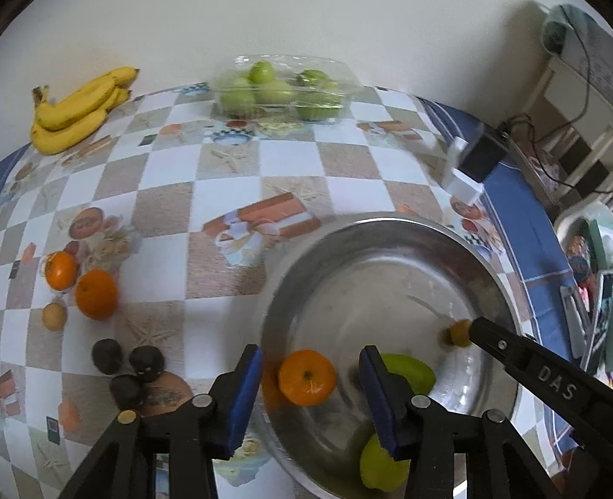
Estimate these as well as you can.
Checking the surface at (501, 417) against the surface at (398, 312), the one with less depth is the surface at (501, 417).
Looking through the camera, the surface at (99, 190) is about 230 millimetres away.
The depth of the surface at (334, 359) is 180 millimetres.
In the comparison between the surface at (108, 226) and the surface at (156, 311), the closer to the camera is the surface at (156, 311).
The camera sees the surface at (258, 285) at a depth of 202 millimetres.
